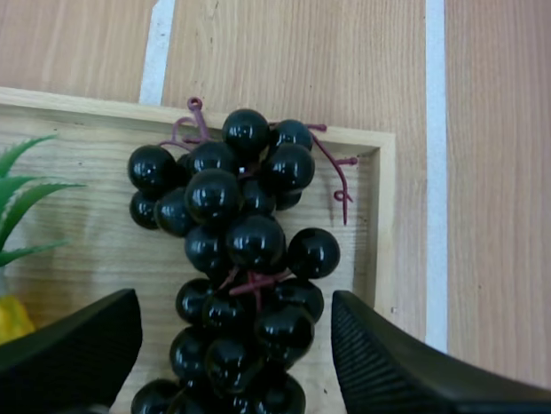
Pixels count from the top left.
what's the real distance the spot at (82, 344) to the spot at (403, 129)
I need it in inches. Number only. 7.2
The spot at (413, 181) and the spot at (246, 370): distance (inches)? Number only. 5.3
Is the spot at (82, 344) nearer to the point the photo was taken from than the spot at (315, 267)? Yep
Next, the distance between the spot at (112, 58) and the spot at (292, 323). I need it in inches. Number only. 6.8
